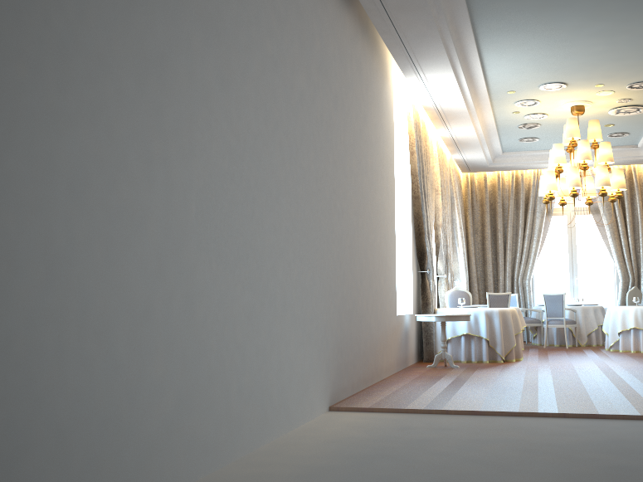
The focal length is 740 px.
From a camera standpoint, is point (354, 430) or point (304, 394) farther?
point (304, 394)

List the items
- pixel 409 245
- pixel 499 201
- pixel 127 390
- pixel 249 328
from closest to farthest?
pixel 127 390 < pixel 249 328 < pixel 409 245 < pixel 499 201

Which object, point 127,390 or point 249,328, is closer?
point 127,390

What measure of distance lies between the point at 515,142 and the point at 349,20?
8406 mm

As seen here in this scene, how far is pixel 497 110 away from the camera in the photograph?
1290 centimetres

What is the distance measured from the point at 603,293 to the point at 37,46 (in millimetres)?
22634

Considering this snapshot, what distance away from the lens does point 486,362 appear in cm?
1139

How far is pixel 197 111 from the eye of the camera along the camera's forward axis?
14.2 ft

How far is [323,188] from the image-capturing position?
6866 mm

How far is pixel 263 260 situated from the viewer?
17.4 feet

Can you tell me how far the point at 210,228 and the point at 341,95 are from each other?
3.53 metres

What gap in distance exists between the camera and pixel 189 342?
4.18m

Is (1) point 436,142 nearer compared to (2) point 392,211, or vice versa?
(2) point 392,211

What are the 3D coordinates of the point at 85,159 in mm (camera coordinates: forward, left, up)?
(3267, 1033, 358)

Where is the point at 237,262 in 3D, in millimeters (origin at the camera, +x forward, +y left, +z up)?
(4865, 548, -140)

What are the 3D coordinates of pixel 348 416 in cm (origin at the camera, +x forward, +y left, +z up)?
(648, -24, -153)

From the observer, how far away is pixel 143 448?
369cm

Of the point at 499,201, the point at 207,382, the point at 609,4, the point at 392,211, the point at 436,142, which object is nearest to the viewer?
the point at 207,382

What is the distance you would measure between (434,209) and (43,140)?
10.5m

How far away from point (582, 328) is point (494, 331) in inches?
179

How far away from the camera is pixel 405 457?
4.76 m

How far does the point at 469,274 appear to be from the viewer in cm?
1749

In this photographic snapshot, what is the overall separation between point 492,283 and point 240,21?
13389mm
